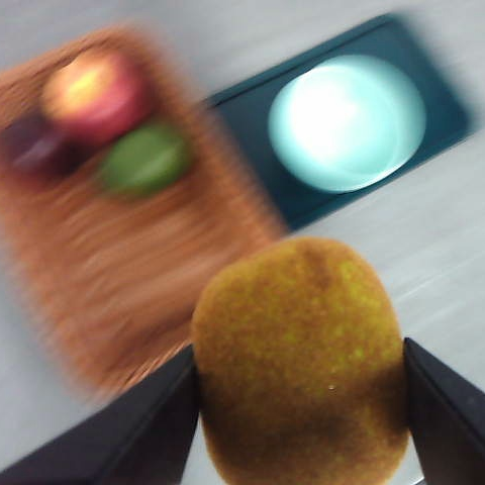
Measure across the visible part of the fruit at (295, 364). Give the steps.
True span ≈ 4.8 cm
Opposite edges: (199, 372), (402, 356)
Span in the image = √((402 − 199)² + (372 − 356)²) = 204 px
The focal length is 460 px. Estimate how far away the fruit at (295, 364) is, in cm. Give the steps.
Distance = focal length × true span / span in the image = 460 × 4.8 / 204 = 10.8 cm
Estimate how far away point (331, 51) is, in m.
0.49
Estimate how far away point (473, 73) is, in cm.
49.6
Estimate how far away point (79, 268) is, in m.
0.41
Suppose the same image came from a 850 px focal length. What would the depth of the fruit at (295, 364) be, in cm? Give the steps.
Distance = focal length × true span / span in the image = 850 × 4.8 / 204 = 20.0 cm
